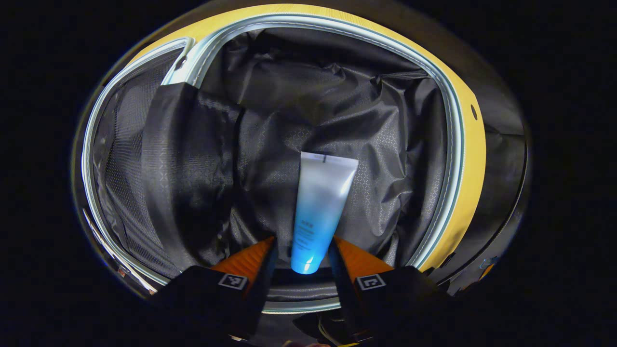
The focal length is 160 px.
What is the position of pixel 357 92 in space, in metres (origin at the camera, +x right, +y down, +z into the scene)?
(0.053, -0.099, 0.132)

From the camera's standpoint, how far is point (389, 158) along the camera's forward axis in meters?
0.148

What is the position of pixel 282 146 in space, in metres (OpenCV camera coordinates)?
(-0.022, -0.029, 0.132)

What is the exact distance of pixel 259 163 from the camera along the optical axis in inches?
5.17

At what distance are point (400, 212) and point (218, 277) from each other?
200mm

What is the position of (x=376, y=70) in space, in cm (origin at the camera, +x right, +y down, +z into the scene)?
(7.6, -13.2, 11.8)

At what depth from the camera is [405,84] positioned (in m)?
0.121

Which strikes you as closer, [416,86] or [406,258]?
[416,86]

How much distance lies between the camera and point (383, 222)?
156mm

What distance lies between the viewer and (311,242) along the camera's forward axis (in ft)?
0.401

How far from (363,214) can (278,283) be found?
133mm

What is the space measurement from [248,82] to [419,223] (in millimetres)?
253

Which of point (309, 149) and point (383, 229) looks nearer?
point (309, 149)

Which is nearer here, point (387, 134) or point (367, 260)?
point (367, 260)

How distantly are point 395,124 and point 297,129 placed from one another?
0.365ft

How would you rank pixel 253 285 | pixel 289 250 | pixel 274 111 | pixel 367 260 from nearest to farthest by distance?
pixel 253 285, pixel 367 260, pixel 274 111, pixel 289 250

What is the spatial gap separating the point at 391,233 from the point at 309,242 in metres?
0.117

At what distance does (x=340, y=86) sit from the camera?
0.129m

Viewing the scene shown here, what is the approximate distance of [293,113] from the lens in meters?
0.130

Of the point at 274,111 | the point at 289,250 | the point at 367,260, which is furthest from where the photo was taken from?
the point at 289,250

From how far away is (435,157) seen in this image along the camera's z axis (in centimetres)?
12.1

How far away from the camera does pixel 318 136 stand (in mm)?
134

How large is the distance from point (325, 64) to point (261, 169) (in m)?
0.138
